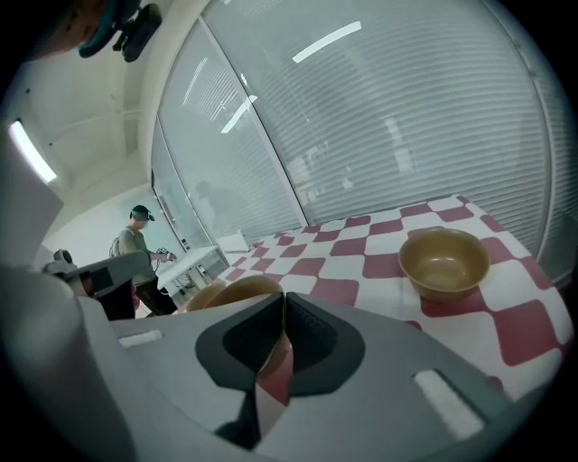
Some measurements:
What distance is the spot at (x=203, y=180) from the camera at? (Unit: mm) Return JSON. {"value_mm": 855}
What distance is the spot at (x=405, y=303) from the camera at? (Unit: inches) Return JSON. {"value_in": 5}
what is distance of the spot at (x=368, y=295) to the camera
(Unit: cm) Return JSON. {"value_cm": 17}
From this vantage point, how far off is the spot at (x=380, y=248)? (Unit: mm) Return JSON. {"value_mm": 246}
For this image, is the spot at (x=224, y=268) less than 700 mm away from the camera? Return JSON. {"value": false}
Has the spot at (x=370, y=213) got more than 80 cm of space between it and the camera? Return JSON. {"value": false}
